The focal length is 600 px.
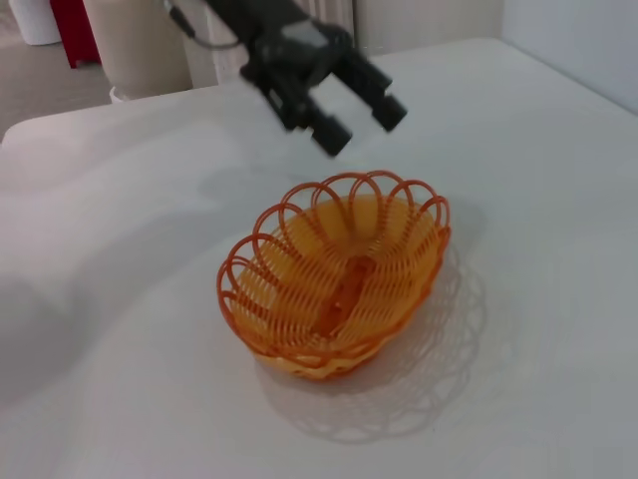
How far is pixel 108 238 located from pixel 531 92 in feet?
1.41

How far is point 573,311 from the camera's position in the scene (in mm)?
355

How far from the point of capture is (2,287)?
42.3cm

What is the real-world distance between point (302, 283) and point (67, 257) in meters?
0.18

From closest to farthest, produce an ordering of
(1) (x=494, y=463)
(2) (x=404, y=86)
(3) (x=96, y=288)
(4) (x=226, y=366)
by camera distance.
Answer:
(1) (x=494, y=463) → (4) (x=226, y=366) → (3) (x=96, y=288) → (2) (x=404, y=86)

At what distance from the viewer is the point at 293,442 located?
0.30 m

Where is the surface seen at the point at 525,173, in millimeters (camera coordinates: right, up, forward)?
(160, 54, 486)

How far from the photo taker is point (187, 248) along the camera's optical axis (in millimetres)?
441

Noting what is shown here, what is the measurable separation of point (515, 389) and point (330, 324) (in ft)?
0.35

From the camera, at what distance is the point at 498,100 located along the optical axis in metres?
0.60

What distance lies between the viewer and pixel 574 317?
0.35 meters

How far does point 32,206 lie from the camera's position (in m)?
0.51

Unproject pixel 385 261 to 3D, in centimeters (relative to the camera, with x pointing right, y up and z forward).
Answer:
(4.0, -1.4, 39.9)

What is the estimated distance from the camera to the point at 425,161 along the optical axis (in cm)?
51.7

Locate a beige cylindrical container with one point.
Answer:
[135, 45]

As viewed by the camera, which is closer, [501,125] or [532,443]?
[532,443]

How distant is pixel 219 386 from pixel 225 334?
1.58 inches
